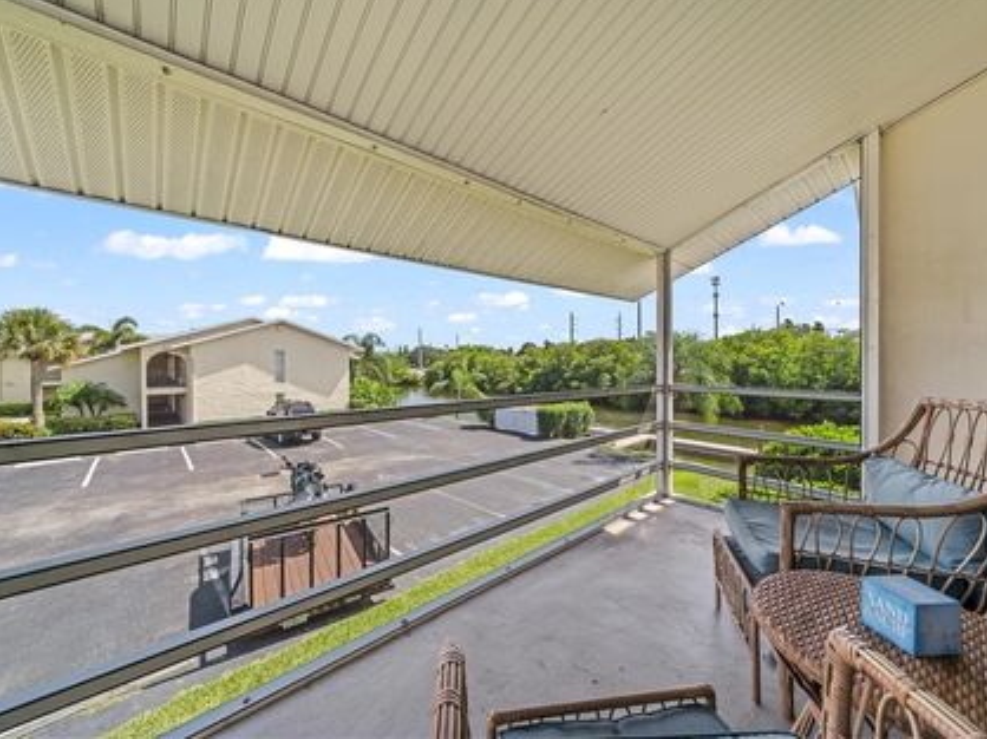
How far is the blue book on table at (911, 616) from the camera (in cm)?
115.6
